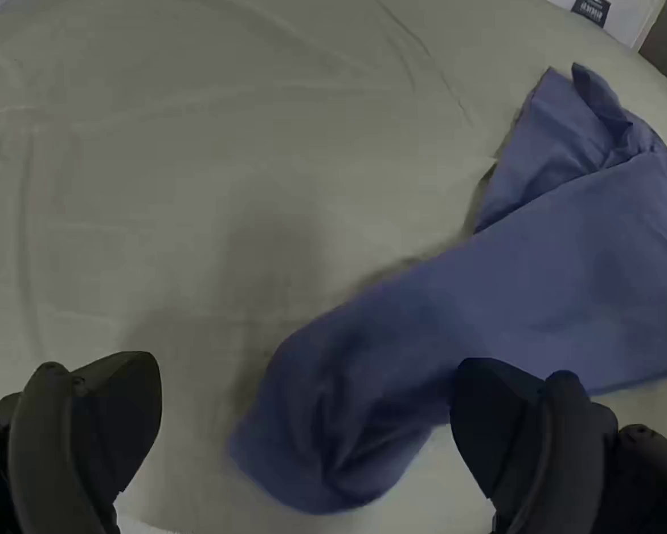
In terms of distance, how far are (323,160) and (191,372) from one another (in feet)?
0.454

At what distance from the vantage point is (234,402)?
0.130m

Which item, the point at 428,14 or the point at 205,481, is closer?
the point at 205,481

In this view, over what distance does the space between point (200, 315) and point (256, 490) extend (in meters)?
0.083

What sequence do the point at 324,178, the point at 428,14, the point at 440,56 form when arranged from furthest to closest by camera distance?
the point at 428,14, the point at 440,56, the point at 324,178

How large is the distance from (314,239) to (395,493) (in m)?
0.133

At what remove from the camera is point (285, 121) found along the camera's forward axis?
19.8cm

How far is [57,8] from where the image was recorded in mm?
262

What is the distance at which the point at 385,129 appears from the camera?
207mm

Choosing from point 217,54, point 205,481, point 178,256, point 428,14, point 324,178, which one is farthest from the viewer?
point 428,14

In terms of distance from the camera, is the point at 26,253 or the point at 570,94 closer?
the point at 26,253

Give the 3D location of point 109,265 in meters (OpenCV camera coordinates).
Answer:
(-0.116, 0.003, 0.143)

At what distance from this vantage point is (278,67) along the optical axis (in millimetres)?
223

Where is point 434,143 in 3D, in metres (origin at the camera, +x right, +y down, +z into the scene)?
(0.072, -0.084, 0.208)

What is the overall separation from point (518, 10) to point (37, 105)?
83.3cm

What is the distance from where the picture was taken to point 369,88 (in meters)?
0.225

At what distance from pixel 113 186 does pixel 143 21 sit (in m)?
0.248

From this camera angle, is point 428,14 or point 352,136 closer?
point 352,136

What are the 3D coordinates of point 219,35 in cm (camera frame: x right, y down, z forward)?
(-10.7, -21.8, 23.9)

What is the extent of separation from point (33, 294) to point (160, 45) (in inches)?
9.77

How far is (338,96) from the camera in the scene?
216 millimetres

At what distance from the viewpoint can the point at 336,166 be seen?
0.188 metres

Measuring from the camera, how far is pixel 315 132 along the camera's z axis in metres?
0.198
